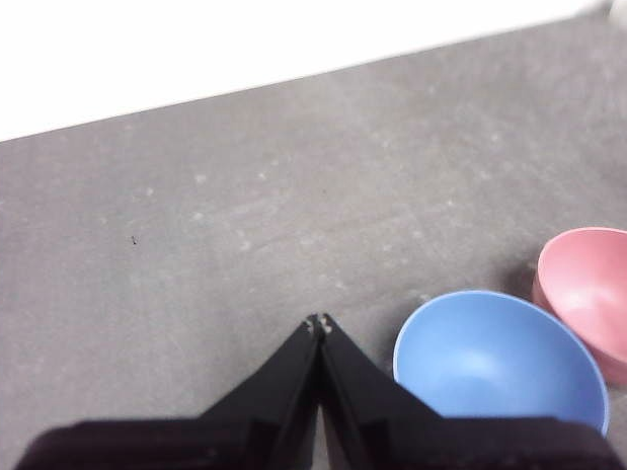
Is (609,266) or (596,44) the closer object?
(609,266)

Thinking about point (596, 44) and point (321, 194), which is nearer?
point (321, 194)

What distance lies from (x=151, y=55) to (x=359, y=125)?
1.062ft

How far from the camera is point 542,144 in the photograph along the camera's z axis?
2.131 feet

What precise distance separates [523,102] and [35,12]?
27.61 inches

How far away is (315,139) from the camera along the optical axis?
2.219ft

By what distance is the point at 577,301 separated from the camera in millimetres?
461

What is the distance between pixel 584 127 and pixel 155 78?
0.65m

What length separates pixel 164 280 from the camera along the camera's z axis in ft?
1.65

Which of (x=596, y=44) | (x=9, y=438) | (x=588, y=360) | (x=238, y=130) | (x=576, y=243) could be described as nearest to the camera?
(x=588, y=360)

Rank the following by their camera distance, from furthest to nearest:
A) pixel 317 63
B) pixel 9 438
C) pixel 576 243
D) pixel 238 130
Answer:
pixel 317 63 > pixel 238 130 > pixel 576 243 > pixel 9 438

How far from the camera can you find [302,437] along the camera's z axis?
10.0 centimetres

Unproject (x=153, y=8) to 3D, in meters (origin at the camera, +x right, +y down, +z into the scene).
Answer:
(-0.222, -0.314, 0.645)

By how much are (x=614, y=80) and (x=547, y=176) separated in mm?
307

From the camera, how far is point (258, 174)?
62.3 cm

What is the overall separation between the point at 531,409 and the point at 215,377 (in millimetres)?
270

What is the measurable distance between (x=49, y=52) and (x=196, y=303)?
0.43m

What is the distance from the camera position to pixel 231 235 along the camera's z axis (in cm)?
54.6

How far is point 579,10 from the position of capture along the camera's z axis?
935mm

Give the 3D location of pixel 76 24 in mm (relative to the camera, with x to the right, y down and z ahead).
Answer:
(-317, -282, 623)

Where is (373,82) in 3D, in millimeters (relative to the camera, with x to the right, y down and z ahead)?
(101, -259, 781)

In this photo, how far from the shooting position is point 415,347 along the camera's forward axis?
15.33 inches

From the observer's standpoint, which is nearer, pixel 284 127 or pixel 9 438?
pixel 9 438
